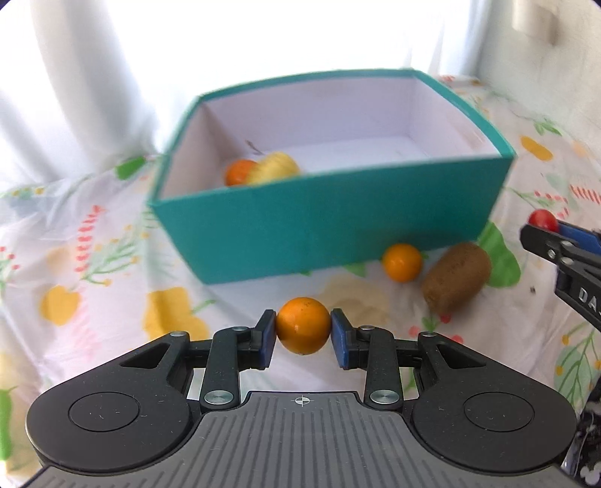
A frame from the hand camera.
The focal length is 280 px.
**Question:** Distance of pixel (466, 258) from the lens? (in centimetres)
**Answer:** That's 20.1 cm.

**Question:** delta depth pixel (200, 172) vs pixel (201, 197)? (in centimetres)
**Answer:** The gap is 12.0 cm.

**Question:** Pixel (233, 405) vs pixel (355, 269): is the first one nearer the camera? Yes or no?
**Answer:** yes

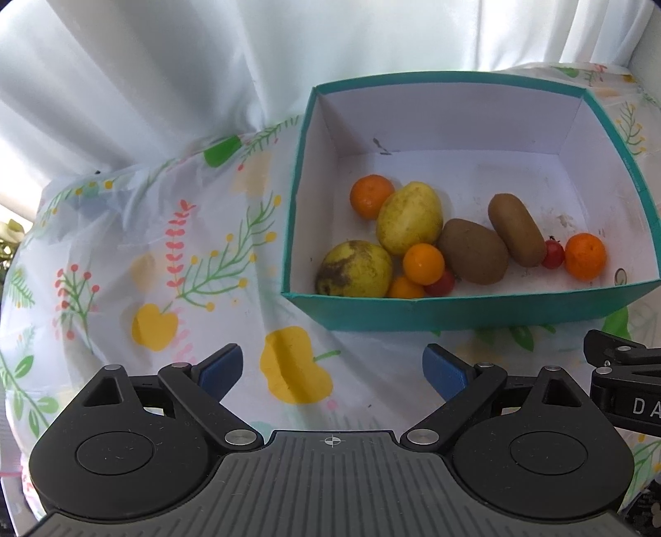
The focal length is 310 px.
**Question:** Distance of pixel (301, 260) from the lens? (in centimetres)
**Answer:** That's 22.1 cm.

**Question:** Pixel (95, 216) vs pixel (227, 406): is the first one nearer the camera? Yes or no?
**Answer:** no

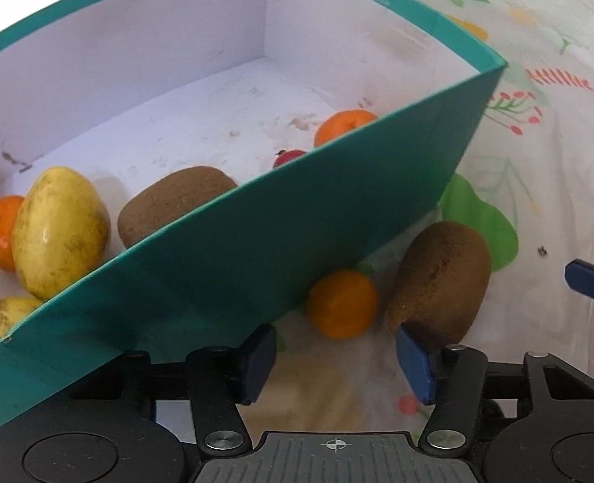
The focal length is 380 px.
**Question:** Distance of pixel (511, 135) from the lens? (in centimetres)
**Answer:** That's 27.6 cm.

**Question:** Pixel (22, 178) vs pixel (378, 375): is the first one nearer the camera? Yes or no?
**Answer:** no

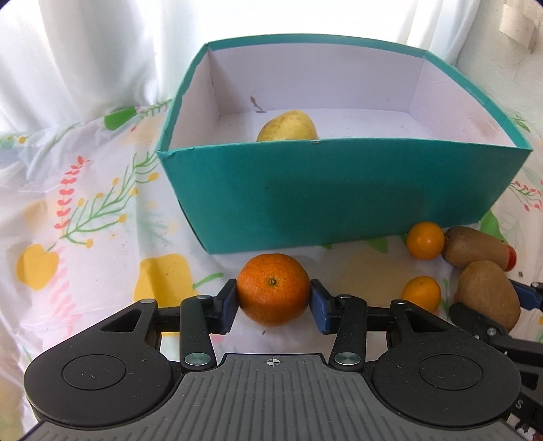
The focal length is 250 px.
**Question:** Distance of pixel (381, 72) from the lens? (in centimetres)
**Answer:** That's 26.6 cm.

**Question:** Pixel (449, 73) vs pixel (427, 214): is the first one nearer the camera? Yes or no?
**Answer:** no

